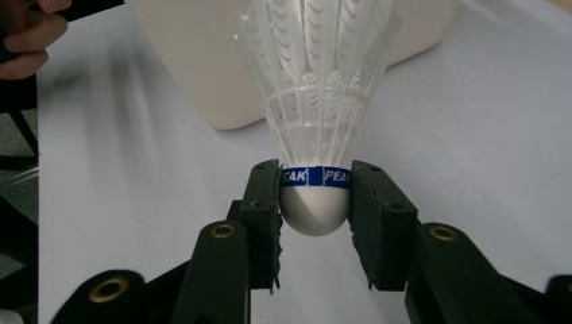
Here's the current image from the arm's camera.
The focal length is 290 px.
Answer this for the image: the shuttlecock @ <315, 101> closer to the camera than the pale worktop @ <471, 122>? Yes.
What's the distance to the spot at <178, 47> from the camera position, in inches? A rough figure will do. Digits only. 7
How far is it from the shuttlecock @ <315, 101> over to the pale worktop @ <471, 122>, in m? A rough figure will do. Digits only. 0.20
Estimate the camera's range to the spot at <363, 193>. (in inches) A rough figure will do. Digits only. 3
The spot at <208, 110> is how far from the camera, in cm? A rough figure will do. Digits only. 22
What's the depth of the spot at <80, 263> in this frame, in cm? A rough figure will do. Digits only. 21
